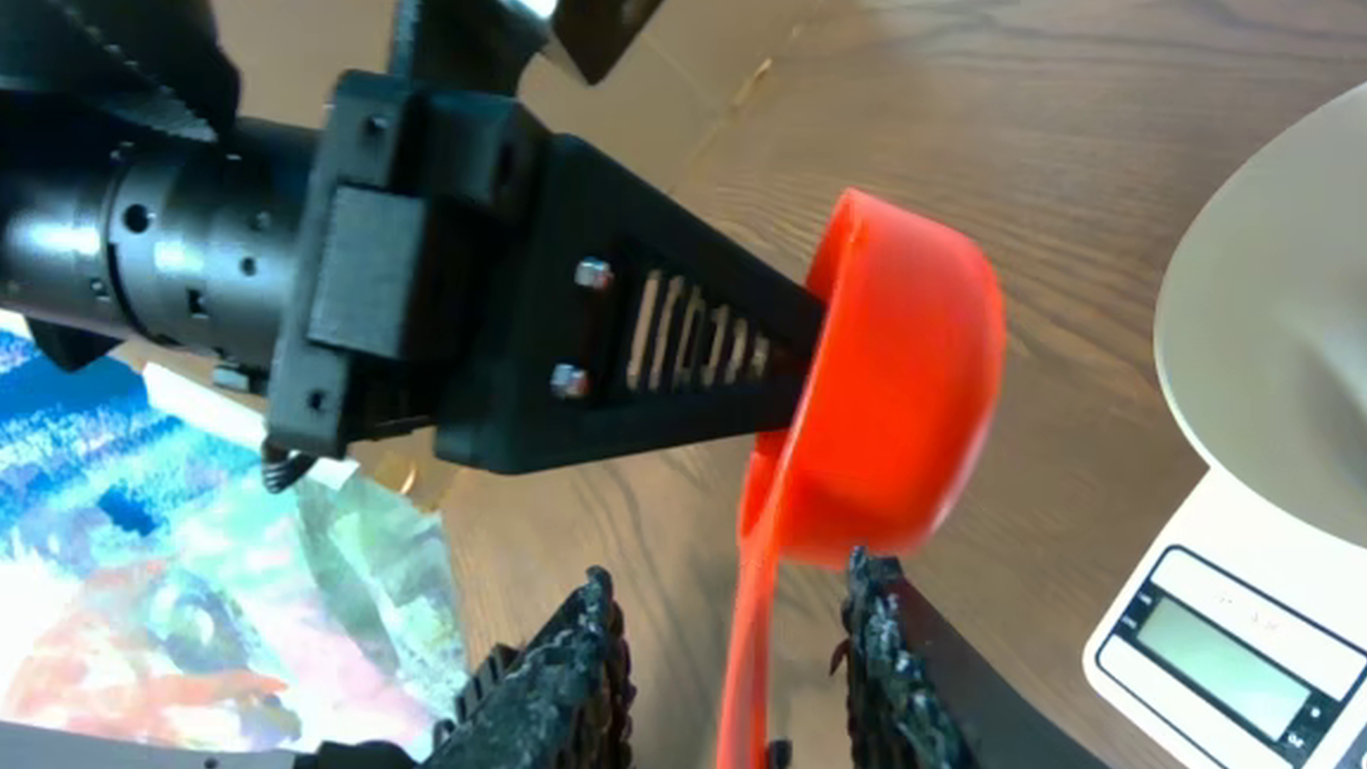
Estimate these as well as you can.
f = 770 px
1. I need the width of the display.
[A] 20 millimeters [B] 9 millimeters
[A] 20 millimeters
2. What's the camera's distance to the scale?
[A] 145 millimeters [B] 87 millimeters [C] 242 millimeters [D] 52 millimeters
[C] 242 millimeters
